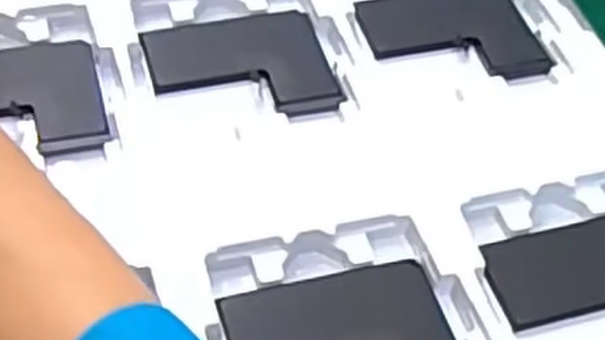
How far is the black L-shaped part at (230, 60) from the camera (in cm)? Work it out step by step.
Edges: (152, 83), (327, 59)
Actual size ≈ 7.8 cm
Apparent size = sqrt((327 - 152)^2 + (83 - 59)^2) = 177 px
Focal length ≈ 950 px
Depth = focal length * actual size / apparent size = 950 * 7.8 / 177 = 41.9 cm
